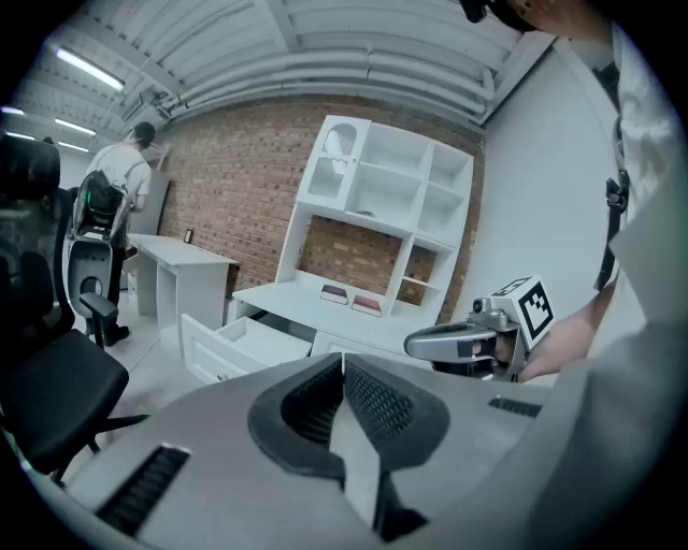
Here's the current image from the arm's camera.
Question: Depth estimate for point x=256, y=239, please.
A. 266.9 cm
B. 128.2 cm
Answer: B

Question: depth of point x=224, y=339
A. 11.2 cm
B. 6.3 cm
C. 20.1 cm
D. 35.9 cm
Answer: D

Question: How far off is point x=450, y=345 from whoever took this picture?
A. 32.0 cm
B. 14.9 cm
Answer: B

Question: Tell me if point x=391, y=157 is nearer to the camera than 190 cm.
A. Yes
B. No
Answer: A

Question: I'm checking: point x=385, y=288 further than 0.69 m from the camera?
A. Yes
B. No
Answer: A

